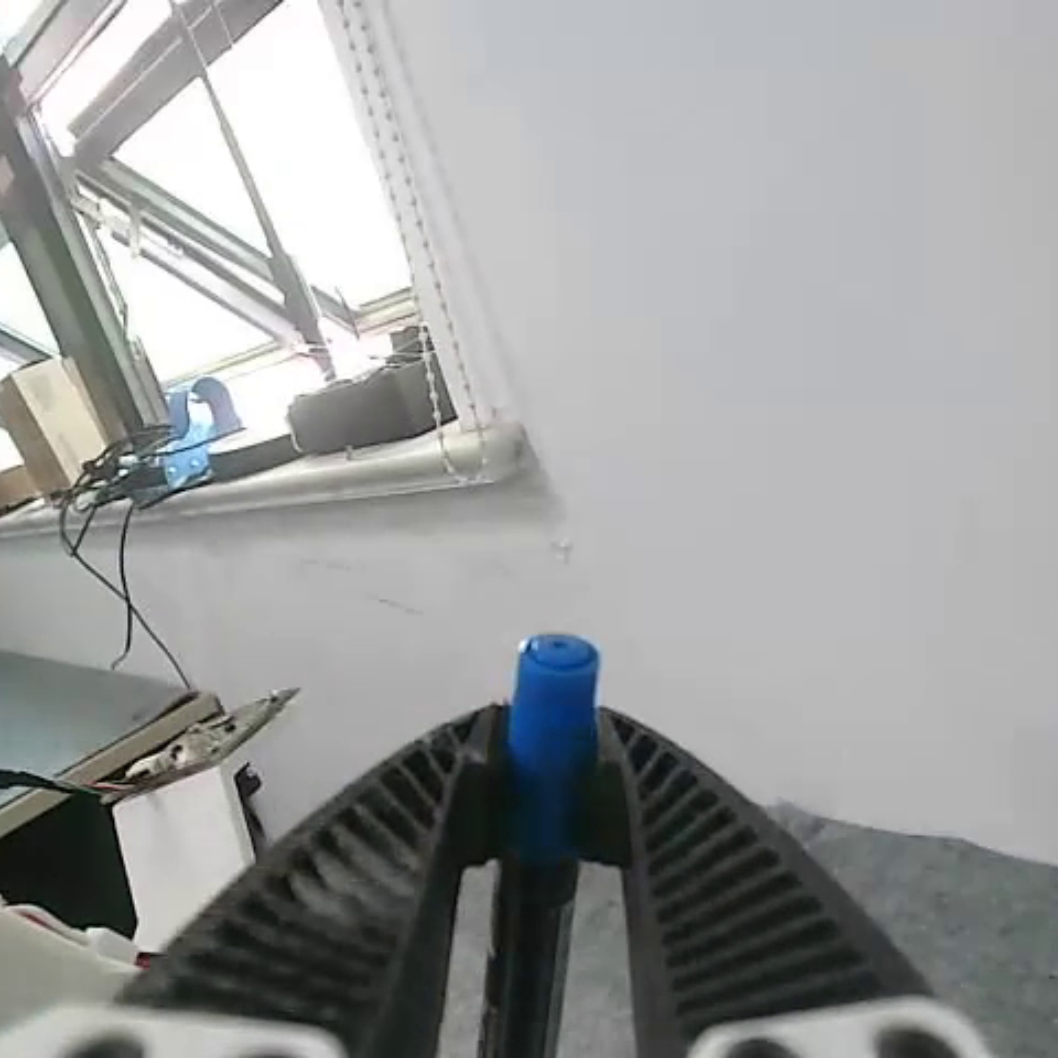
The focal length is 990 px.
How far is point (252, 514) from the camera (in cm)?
105.7
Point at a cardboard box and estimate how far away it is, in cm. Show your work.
Position in the image: (49, 419)
Opposite edges: (24, 368), (78, 477)
Size in pixels = sqrt((78 - 24)^2 + (477 - 368)^2) = 122 px
Actual size: about 16.5 cm
Distance from the camera = focal length * actual size / size in pixels = 990 * 16.5 / 122 = 133.9 cm
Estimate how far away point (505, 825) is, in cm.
12.3
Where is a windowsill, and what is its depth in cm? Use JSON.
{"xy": [338, 470], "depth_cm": 87.5}
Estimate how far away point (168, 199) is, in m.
1.156
